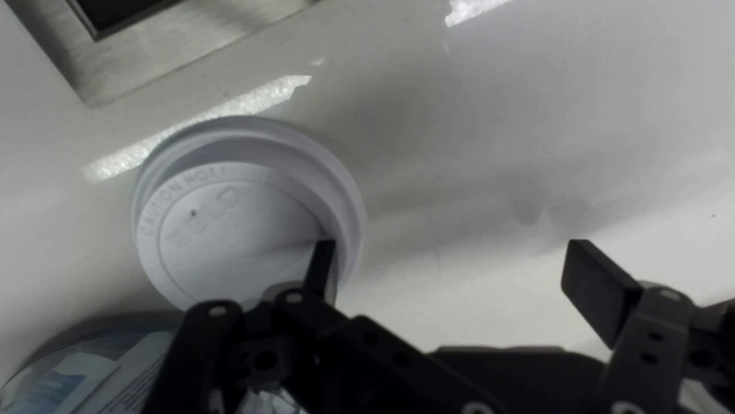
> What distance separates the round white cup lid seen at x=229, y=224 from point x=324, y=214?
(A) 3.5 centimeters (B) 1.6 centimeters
(A) 3.5 centimeters
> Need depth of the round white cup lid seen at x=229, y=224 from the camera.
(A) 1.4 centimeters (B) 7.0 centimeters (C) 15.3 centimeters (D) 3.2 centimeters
(C) 15.3 centimeters
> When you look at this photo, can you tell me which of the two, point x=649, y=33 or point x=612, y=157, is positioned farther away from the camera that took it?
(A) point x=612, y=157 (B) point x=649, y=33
(A) point x=612, y=157
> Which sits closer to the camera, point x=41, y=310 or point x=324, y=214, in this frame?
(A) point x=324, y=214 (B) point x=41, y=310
(A) point x=324, y=214
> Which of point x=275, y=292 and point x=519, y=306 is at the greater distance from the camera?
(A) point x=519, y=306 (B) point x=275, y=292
(A) point x=519, y=306
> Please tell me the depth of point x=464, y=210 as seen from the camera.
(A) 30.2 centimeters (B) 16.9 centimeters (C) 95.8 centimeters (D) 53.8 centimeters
(B) 16.9 centimeters
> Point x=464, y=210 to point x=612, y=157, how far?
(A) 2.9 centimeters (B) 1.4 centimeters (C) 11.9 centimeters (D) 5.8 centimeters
(D) 5.8 centimeters
